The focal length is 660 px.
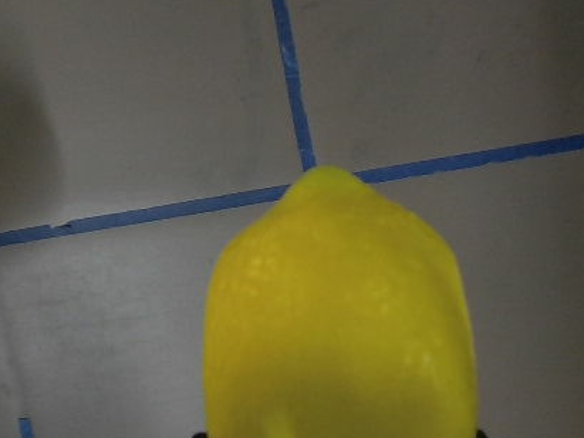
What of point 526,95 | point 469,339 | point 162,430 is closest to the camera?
point 469,339

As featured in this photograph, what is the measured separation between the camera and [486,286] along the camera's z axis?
0.465 m

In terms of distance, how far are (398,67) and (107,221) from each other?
0.751 ft

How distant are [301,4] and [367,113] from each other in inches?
3.29

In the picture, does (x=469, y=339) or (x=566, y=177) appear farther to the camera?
(x=566, y=177)

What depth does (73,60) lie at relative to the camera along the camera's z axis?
453 mm

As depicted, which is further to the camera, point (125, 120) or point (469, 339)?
point (125, 120)

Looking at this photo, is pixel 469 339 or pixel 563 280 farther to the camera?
pixel 563 280

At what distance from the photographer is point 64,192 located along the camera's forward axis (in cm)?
46.8

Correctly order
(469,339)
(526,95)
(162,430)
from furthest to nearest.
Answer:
(162,430) → (526,95) → (469,339)

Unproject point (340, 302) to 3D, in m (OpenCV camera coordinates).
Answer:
(0.009, 0.016, 0.126)

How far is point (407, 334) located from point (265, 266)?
3.1cm

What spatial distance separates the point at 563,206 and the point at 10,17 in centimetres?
39.9

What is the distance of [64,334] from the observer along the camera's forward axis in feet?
1.591

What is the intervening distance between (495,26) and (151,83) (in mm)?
233

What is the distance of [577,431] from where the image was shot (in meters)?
0.479

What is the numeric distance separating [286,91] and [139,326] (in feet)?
0.653

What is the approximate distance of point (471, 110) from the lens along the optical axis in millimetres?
447

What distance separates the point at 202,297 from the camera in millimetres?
476

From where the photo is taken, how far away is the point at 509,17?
43.6 centimetres

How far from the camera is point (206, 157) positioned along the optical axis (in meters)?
0.460

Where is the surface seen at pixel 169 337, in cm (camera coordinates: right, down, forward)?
(-8.9, 8.7, 48.2)

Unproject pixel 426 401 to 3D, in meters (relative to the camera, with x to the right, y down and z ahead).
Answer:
(0.026, 0.035, 0.127)
